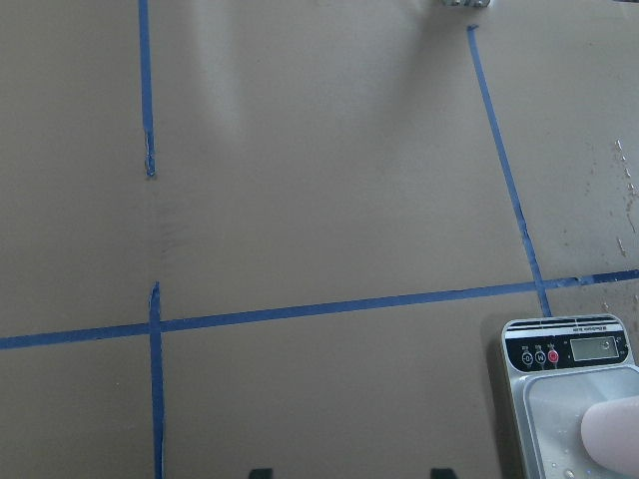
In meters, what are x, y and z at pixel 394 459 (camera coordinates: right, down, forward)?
(0.069, 0.199, 0.426)

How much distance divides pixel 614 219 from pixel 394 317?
0.311 metres

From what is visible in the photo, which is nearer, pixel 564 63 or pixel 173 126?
pixel 173 126

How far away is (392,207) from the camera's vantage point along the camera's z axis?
0.502 metres

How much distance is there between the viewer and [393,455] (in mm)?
426

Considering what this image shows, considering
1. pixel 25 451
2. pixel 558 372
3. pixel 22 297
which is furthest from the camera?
pixel 558 372

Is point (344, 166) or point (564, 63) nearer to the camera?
point (344, 166)

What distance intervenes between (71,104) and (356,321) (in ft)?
1.176

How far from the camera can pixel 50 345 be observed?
39.7 centimetres

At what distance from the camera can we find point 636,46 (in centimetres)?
65.6

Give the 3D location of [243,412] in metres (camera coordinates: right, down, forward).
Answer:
(-0.068, 0.151, 0.412)

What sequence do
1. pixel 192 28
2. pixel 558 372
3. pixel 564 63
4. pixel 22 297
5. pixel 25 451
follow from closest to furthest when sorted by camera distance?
pixel 25 451
pixel 22 297
pixel 558 372
pixel 192 28
pixel 564 63

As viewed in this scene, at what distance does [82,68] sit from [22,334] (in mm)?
272

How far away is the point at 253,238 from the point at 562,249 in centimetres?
35.0

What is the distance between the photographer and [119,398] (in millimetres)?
396

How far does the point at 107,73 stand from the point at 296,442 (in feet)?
1.352

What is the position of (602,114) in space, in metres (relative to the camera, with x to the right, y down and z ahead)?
(0.368, -0.167, 0.604)

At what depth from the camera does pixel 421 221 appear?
1.654 feet

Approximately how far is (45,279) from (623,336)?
1.881 feet

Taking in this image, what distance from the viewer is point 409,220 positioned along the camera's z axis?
1.646ft

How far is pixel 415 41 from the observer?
1.890 ft

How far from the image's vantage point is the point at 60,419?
1.255 ft

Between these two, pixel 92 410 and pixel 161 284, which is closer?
pixel 92 410
